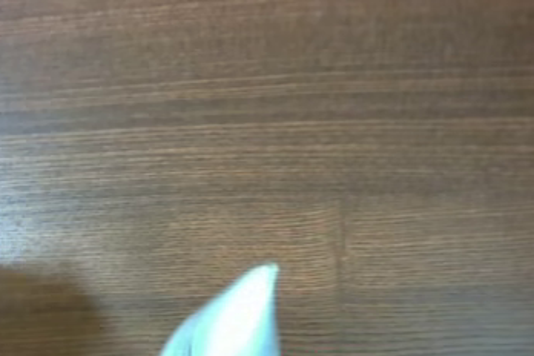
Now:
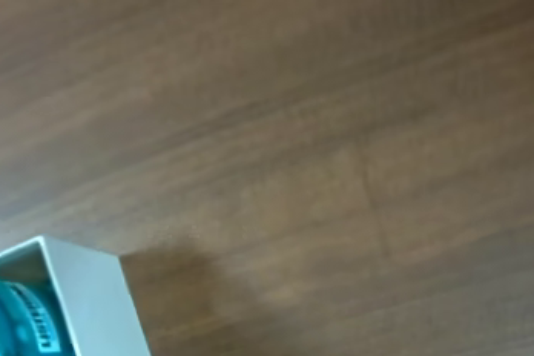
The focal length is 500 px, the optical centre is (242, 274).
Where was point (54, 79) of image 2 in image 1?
out of view
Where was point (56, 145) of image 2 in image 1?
out of view
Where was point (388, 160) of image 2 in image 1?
[376, 241]
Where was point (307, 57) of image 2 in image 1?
[308, 60]
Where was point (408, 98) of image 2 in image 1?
[425, 165]
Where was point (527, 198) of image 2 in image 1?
[531, 345]
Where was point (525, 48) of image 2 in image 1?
out of view
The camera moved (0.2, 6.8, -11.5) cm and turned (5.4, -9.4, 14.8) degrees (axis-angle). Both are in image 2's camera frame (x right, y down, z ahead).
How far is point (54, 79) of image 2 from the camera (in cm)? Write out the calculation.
Match in image 1: out of view, so can't triangulate
Estimated depth ≈ 44.6 cm
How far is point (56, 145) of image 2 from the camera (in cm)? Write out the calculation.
Match in image 1: out of view, so can't triangulate
Estimated depth ≈ 43.8 cm
